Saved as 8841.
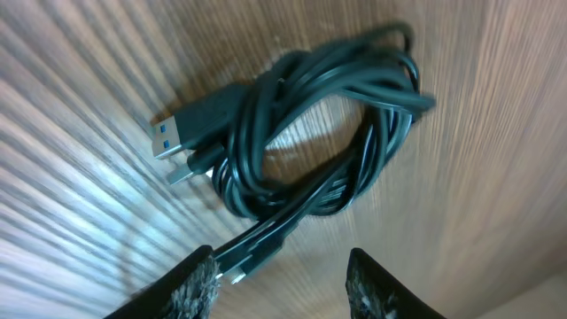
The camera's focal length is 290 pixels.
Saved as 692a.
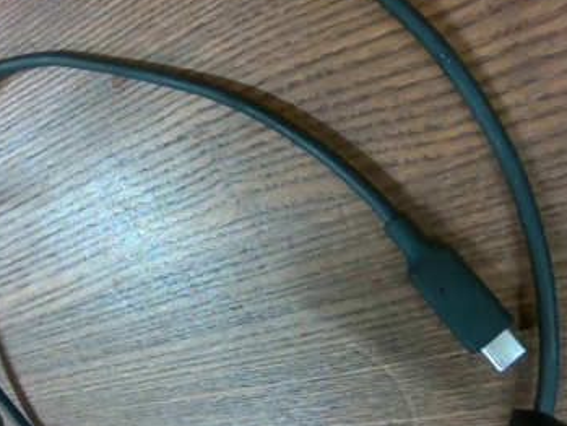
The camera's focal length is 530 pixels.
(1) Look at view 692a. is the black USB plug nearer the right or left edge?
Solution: Right.
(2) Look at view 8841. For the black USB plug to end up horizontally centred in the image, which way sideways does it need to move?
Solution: Right.
